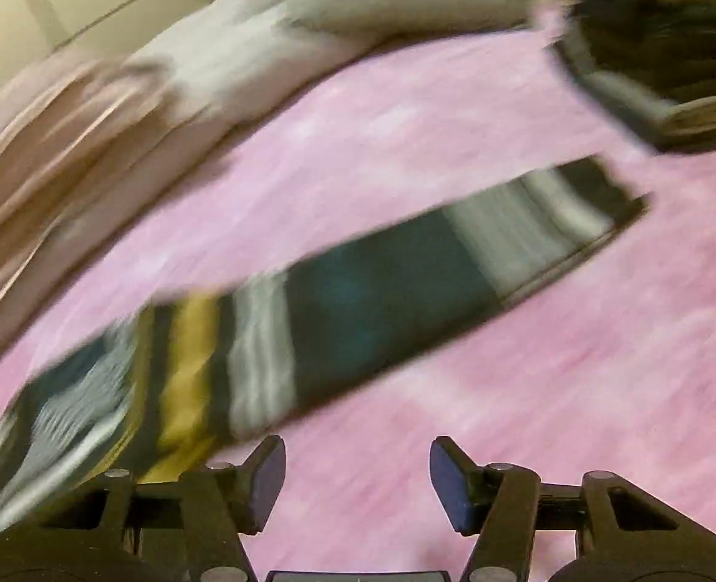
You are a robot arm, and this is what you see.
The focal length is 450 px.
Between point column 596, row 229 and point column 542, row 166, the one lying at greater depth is point column 542, row 166.
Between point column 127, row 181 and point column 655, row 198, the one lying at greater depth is point column 127, row 181.
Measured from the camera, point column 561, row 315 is 32 cm away.
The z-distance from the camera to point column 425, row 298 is 35 cm.
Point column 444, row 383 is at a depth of 31 cm.
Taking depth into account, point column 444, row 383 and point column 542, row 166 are 25 cm apart.
